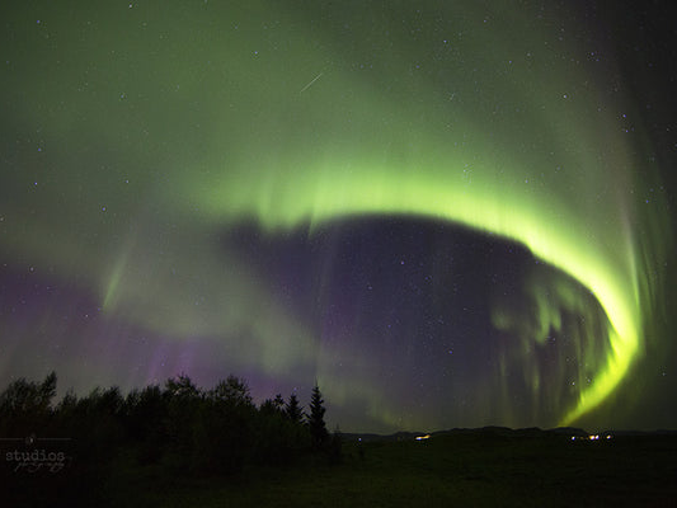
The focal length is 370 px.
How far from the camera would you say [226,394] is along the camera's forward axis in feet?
68.9

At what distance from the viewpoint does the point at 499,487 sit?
17.4 m

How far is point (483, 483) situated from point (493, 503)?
17.7 feet

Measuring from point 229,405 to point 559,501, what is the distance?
624 inches

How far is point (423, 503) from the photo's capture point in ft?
45.0

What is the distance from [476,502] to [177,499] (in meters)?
11.2

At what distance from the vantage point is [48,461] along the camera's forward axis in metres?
8.02

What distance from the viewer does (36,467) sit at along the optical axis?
7.58 m

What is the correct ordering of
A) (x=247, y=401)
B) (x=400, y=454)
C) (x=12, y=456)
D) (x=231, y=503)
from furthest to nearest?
(x=400, y=454), (x=247, y=401), (x=231, y=503), (x=12, y=456)

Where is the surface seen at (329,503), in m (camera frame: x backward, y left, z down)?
(-13.59, 0.35, 9.32)

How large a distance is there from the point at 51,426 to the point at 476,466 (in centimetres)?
2621

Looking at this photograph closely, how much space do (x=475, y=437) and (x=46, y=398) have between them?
60.2 meters

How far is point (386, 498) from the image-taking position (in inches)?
571

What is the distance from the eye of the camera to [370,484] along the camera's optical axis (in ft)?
58.5

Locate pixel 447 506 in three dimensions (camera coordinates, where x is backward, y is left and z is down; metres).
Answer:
(-13.28, -3.87, 9.11)

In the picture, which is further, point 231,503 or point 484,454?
point 484,454

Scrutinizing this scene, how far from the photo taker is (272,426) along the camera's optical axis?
25.1 m

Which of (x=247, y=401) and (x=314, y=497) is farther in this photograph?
(x=247, y=401)

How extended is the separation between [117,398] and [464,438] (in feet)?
154

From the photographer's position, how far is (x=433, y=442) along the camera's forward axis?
5314 centimetres

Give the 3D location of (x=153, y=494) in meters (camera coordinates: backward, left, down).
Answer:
(-14.11, 7.24, 9.49)

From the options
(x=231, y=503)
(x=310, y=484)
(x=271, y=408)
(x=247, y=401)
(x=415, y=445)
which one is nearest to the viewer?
(x=231, y=503)

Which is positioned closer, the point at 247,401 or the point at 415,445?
the point at 247,401
